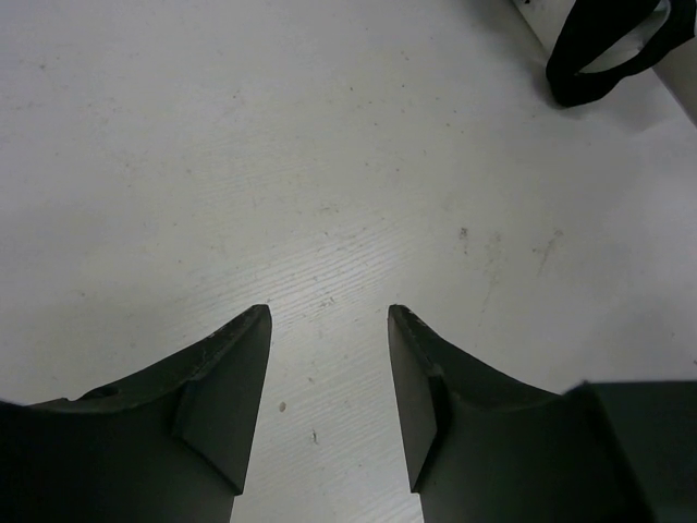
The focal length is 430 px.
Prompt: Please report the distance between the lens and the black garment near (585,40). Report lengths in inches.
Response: 15.4in

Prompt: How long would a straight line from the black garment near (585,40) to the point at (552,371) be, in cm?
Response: 30.5cm

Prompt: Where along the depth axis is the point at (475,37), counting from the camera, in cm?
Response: 44.6cm

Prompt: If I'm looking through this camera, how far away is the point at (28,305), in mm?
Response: 249mm

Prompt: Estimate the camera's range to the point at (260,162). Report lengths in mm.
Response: 324mm

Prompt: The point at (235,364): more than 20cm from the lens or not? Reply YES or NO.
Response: NO

